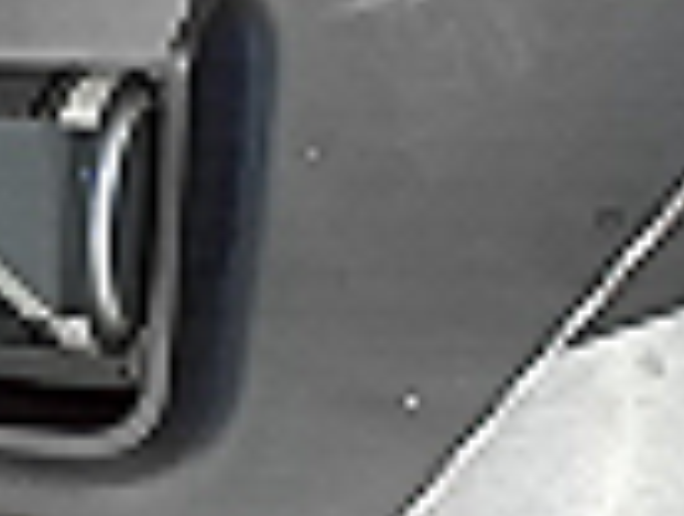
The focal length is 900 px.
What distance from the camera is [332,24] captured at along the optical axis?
15.75 inches

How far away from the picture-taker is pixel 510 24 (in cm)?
39.6

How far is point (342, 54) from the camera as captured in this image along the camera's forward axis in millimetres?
398

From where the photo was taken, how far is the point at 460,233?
0.391 meters

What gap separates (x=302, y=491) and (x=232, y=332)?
73 millimetres

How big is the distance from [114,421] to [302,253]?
0.111m

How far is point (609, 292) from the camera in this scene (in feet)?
1.412

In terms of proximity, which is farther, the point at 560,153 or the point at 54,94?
the point at 560,153

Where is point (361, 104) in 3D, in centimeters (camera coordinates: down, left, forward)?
(-6.7, -0.8, 39.7)

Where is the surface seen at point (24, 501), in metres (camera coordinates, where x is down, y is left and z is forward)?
(0.116, 0.149, 0.409)

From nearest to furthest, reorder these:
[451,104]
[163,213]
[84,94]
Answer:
[84,94] → [163,213] → [451,104]

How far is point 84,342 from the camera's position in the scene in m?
0.344

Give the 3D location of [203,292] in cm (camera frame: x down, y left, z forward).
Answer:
(1.5, 6.1, 39.0)

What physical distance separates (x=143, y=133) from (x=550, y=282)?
17.5 cm

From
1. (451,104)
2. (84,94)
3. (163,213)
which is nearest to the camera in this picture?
(84,94)

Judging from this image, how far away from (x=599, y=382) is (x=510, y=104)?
337 mm

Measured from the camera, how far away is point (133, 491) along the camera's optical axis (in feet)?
1.307

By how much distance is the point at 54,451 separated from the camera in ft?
1.248

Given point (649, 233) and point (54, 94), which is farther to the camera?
point (649, 233)

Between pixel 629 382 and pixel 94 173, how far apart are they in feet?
1.523

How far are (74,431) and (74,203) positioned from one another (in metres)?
0.117

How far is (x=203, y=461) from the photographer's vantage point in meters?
0.394

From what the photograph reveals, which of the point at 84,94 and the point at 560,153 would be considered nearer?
the point at 84,94
